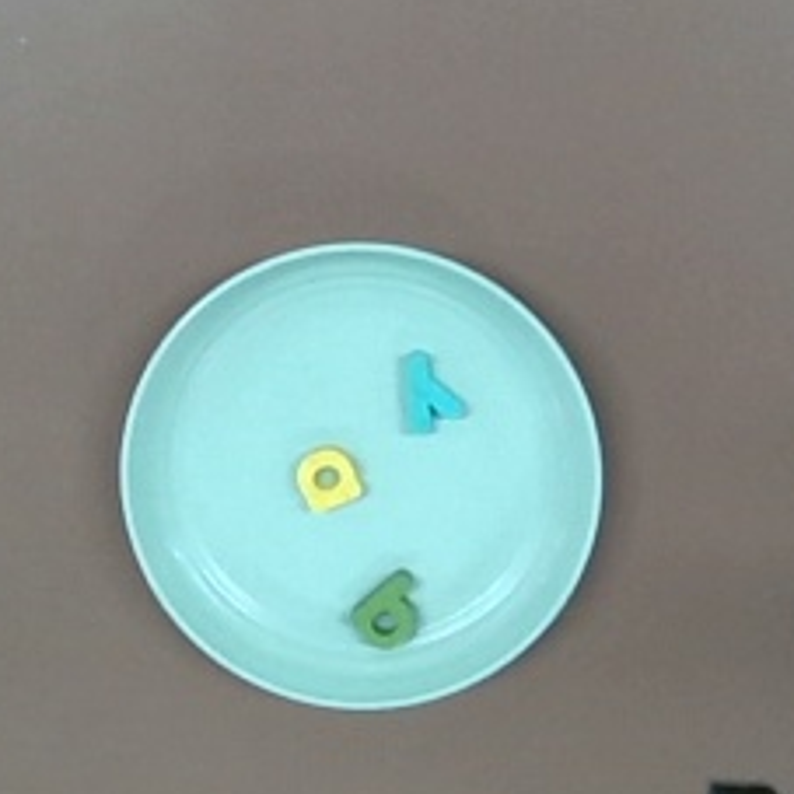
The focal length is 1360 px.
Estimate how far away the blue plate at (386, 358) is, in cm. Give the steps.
Physical size ~ 19.7 cm
Edge pixels: (124, 477), (599, 477)
Size in the image = 599 - 124 = 475 px
Distance = focal length * physical size / size in the image = 1360 * 19.7 / 475 = 56.4 cm
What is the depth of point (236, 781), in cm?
60.7
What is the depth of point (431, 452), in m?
0.575
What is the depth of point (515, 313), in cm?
54.8
